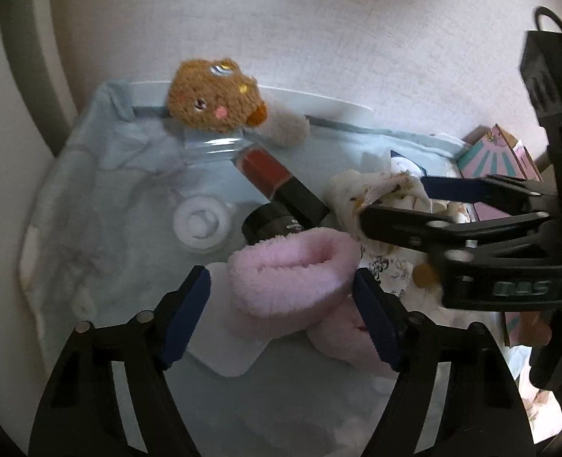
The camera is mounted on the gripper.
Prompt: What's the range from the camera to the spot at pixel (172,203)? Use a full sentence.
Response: Along the camera's viewing axis, the spot at pixel (172,203) is 183 millimeters out.

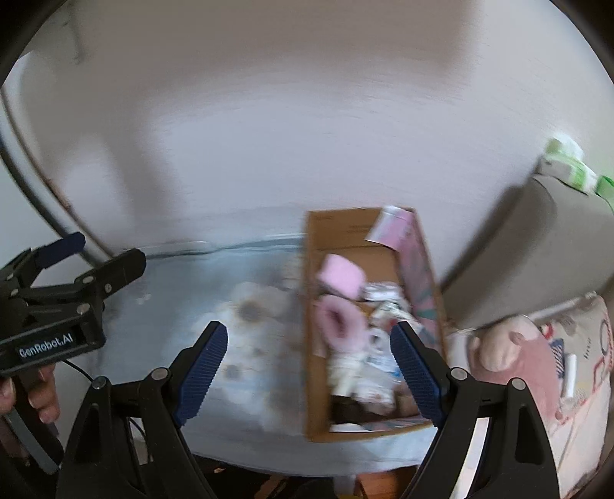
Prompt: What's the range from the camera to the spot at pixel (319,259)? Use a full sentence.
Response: Along the camera's viewing axis, the spot at pixel (319,259) is 398 millimeters out.

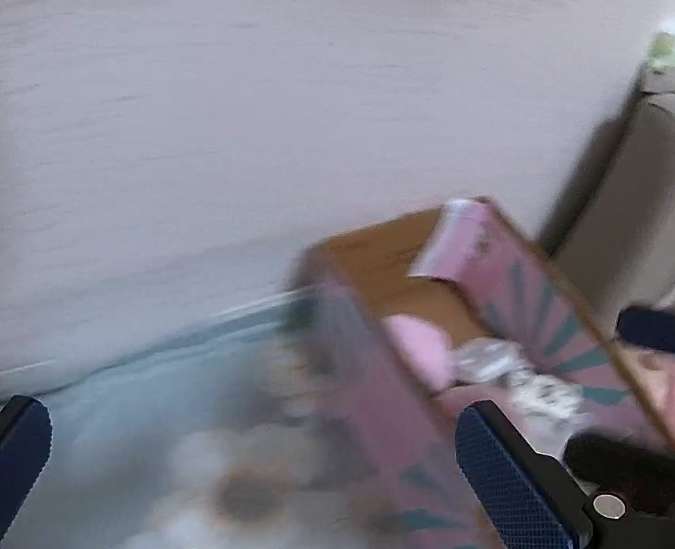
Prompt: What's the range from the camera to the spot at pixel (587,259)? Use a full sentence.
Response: Along the camera's viewing axis, the spot at pixel (587,259) is 544 millimeters out.

